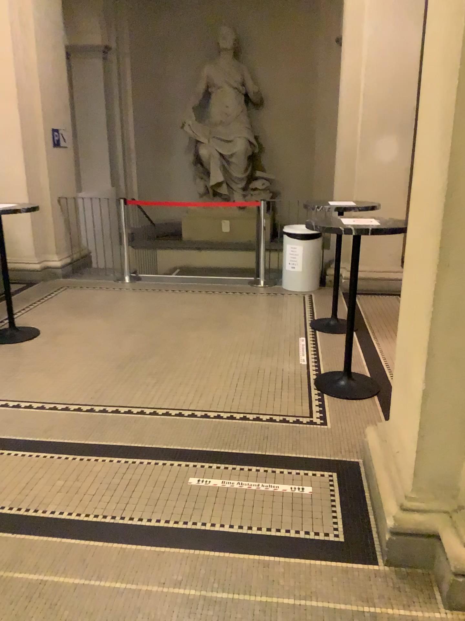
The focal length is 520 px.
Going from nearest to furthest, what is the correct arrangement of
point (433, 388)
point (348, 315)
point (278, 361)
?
point (433, 388) → point (348, 315) → point (278, 361)

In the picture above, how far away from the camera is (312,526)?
2.17 m

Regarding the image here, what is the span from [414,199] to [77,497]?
1942 mm

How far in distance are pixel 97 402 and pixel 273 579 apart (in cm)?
175

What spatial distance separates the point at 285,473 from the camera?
2.55 m

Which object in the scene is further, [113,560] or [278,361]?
[278,361]

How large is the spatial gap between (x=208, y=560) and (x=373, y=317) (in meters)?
3.41

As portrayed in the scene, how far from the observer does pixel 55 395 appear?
11.1 feet

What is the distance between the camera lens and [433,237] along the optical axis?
6.05 feet

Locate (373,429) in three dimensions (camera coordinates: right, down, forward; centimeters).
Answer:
(67, 60, 245)

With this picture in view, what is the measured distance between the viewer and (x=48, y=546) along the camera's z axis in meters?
2.08

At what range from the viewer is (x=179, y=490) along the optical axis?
2410mm

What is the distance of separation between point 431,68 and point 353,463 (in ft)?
5.98

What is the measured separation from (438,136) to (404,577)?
1589 millimetres

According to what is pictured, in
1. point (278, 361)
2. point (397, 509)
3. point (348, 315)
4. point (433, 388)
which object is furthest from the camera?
point (278, 361)

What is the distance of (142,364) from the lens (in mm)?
3869

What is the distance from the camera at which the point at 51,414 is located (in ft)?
10.3

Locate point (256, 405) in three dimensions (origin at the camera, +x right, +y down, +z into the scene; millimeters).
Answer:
(158, 637, 3244)

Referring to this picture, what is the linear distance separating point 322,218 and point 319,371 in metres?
1.30

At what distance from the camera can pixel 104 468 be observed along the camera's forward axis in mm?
2590

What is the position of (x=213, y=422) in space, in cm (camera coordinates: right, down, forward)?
(-11, 70, 305)

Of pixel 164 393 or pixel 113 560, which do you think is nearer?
pixel 113 560
